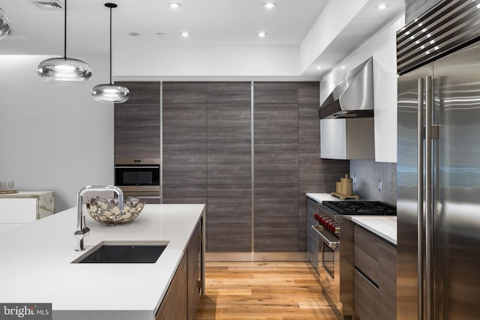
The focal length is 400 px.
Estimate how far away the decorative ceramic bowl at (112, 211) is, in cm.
267.2
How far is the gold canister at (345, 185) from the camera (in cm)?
460.2
